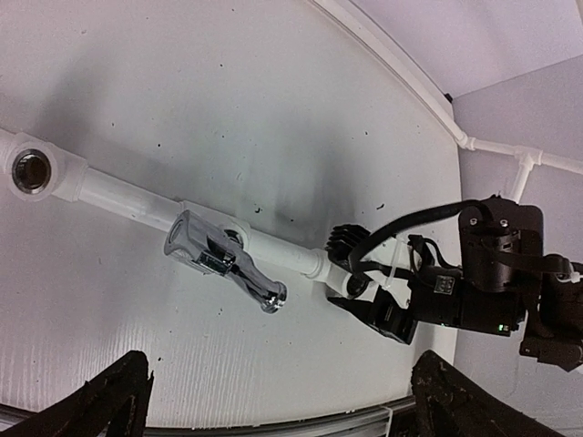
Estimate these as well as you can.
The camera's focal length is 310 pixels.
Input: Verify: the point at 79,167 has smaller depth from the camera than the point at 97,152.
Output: yes
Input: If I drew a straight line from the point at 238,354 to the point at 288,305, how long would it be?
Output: 8 centimeters
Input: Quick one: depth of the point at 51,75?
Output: 20 centimeters
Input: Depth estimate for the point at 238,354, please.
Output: 27 centimeters
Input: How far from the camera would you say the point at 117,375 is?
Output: 7 centimeters
